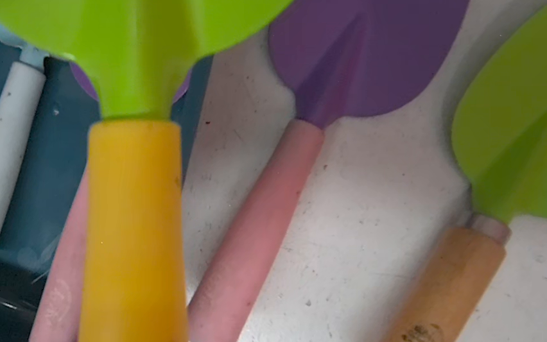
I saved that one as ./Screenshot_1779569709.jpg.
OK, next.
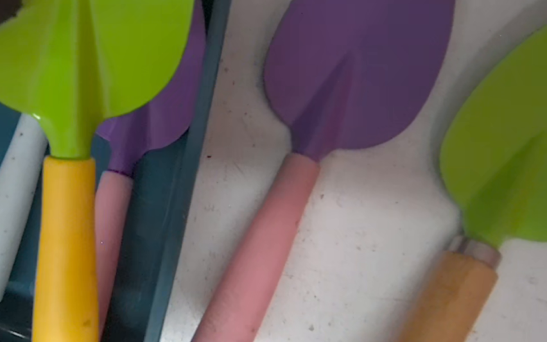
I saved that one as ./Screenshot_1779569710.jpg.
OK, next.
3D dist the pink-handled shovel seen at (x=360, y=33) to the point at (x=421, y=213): 8 cm
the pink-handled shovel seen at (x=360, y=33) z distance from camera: 23 cm
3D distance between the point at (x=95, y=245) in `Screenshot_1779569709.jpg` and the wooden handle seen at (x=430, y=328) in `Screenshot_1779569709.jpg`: 16 cm
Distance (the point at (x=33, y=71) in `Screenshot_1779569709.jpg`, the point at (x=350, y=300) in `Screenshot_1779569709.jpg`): 19 cm
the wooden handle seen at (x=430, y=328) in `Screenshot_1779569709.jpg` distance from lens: 20 cm
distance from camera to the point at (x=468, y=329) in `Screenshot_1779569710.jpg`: 21 cm
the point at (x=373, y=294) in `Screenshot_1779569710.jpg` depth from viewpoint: 23 cm
